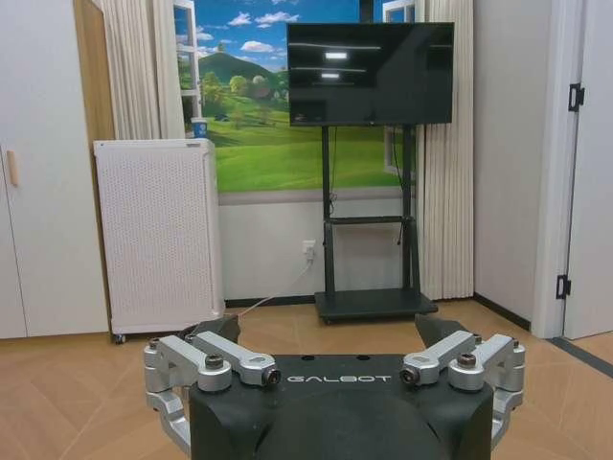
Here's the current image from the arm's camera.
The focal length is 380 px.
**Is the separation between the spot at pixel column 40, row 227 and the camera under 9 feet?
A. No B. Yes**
B

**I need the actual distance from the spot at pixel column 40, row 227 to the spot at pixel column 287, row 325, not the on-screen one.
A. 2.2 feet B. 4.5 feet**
B

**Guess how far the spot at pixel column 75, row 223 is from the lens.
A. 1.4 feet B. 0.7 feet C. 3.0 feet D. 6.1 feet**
D

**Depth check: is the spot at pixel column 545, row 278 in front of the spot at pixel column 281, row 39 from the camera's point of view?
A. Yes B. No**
A

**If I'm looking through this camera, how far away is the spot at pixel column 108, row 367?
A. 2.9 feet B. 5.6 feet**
B

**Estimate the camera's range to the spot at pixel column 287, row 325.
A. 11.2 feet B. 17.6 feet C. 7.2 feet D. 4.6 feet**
C

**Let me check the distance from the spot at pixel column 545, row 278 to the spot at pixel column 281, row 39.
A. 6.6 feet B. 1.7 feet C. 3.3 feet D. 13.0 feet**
A

